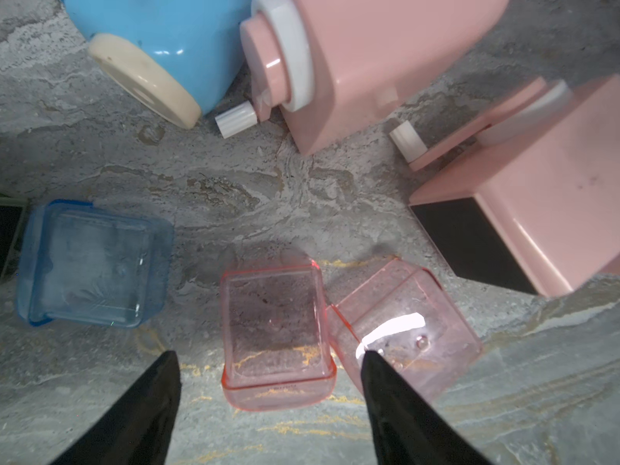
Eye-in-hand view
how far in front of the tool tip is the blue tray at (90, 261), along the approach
about 3.6 cm
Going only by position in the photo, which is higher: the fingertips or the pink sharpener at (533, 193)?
the pink sharpener at (533, 193)
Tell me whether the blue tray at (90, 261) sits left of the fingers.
yep
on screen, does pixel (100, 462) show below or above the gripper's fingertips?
below
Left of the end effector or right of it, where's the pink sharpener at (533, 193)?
right
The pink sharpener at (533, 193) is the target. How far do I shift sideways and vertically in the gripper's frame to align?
right: 9.7 cm; up: 5.3 cm
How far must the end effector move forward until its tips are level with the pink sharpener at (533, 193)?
about 2.8 cm
